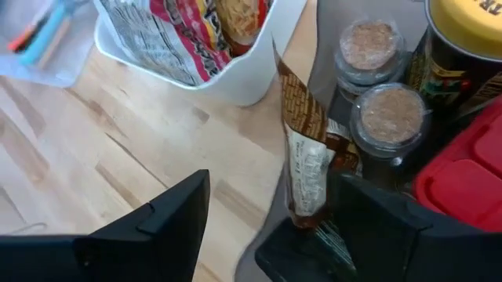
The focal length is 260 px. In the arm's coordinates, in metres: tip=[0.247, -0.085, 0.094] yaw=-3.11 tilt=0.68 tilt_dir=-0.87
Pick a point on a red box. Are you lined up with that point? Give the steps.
Red box: at (462, 184)
Spot straight below the gripper: (286, 182)
Offset right in the picture ≈ 0.069 m
Offset up in the picture ≈ -0.001 m
Picture right, in the arm's axes = (cos(yaw), sin(yaw)) = (cos(-3.11), sin(-3.11)) = (-1.000, -0.032)
Picture up, in the arm's axes = (-sin(yaw), cos(yaw)) = (0.032, -1.000)
Move = offset right × picture right + offset up × picture up = 0.069 × (-1.000, -0.032) + (-0.001) × (0.032, -1.000) = (-0.069, -0.001) m
New position = tip + move = (0.247, -0.085) + (-0.069, -0.001) = (0.178, -0.086) m
Length of the move = √((-0.069)² + (-0.001)²) = 0.069 m
Lined up (within 0.02 m)? 0.069 ≥ 0.02, so no
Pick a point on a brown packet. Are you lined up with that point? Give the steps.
Brown packet: at (305, 149)
Spot straight below the gripper: (286, 182)
Offset right in the picture ≈ 0.010 m
Offset up in the picture ≈ 0.015 m
Picture right, in the arm's axes = (cos(yaw), sin(yaw)) = (cos(-3.11), sin(-3.11)) = (-1.000, -0.032)
Picture up, in the arm's axes = (-sin(yaw), cos(yaw)) = (0.032, -1.000)
Move = offset right × picture right + offset up × picture up = 0.010 × (-1.000, -0.032) + 0.015 × (0.032, -1.000) = (-0.010, -0.015) m
New position = tip + move = (0.247, -0.085) + (-0.010, -0.015) = (0.237, -0.100) m
Length of the move = √((-0.010)² + (-0.015)²) = 0.018 m
Lined up (within 0.02 m)? 0.018 < 0.02, so yes
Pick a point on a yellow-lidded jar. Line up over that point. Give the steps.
Yellow-lidded jar: at (467, 31)
Spot straight below the gripper: (286, 182)
Offset right in the picture ≈ 0.070 m
Offset up in the picture ≈ 0.048 m
Picture right, in the arm's axes = (cos(yaw), sin(yaw)) = (cos(-3.11), sin(-3.11)) = (-1.000, -0.032)
Picture up, in the arm's axes = (-sin(yaw), cos(yaw)) = (0.032, -1.000)
Move = offset right × picture right + offset up × picture up = 0.070 × (-1.000, -0.032) + 0.048 × (0.032, -1.000) = (-0.068, -0.050) m
New position = tip + move = (0.247, -0.085) + (-0.068, -0.050) = (0.179, -0.135) m
Length of the move = √((-0.068)² + (-0.050)²) = 0.084 m
Lined up to begin with (within 0.02 m)? 0.084 ≥ 0.02, so no
